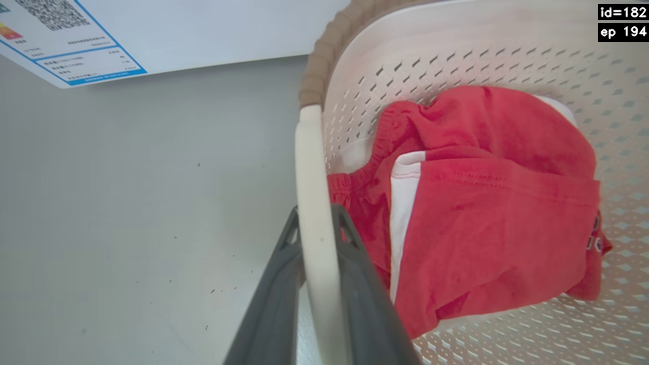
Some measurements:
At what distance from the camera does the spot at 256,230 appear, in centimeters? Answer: 21.7 cm from the camera.
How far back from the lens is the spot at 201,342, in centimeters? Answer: The depth is 20.4 cm.
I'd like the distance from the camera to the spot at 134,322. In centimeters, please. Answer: The camera is 20.8 cm from the spot at 134,322.
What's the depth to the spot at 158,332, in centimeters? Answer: About 20.6 cm.
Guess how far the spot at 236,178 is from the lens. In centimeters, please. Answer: The depth is 22.7 cm.
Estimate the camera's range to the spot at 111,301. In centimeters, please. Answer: About 21.4 cm.
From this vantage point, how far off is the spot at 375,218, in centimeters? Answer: Close to 17.6 cm.
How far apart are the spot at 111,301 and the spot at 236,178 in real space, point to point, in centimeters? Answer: Close to 15.7 cm.
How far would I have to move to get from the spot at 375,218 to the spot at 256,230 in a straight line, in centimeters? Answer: About 10.6 cm.
